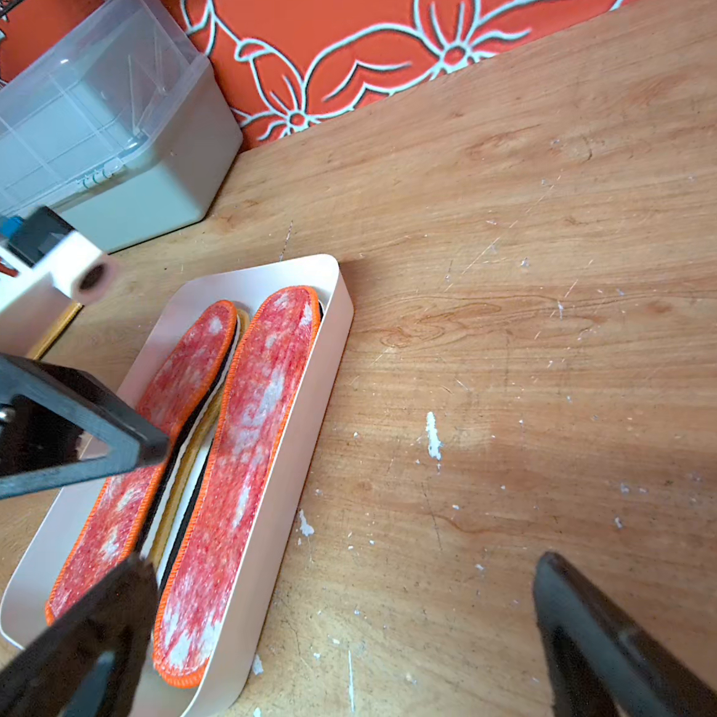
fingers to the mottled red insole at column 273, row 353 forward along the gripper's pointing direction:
19.7 centimetres
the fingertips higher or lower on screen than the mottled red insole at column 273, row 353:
lower
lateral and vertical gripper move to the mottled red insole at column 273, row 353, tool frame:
left 5.0 centimetres and down 5.2 centimetres
